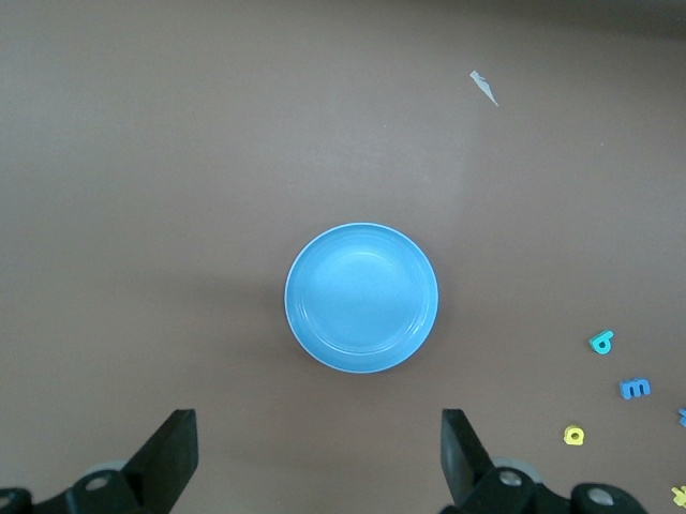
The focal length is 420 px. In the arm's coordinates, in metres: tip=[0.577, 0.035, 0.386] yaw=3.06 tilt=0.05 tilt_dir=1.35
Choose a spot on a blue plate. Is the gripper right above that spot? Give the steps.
Blue plate: pixel (360, 300)
Spot straight below the gripper: (340, 268)
Offset right in the image ≈ 0.026 m
Offset up in the image ≈ -0.043 m
Image right, in the arm's axes = (cos(yaw), sin(yaw)) = (cos(3.06), sin(3.06)) = (-0.997, 0.082)
Image up, in the arm's axes = (-sin(yaw), cos(yaw)) = (-0.082, -0.997)
Move = offset right · image right + offset up · image up = 0.026 · (-0.997, 0.082) + (-0.043) · (-0.082, -0.997) = (-0.022, 0.045) m
Goal = tip + move = (0.577, 0.035) + (-0.022, 0.045) = (0.555, 0.080) m
Length of the move = √((-0.022)² + 0.045²) = 0.050 m
Lined up (within 0.02 m)? 0.050 ≥ 0.02, so no
